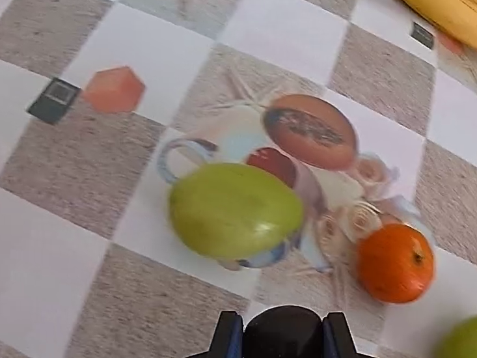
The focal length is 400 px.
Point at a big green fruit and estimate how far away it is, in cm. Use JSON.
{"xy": [231, 213], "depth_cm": 14.7}
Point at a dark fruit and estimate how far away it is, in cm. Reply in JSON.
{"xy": [282, 345], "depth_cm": 11.4}
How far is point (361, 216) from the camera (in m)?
0.20
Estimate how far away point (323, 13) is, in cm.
23.4
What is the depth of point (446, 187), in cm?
22.0
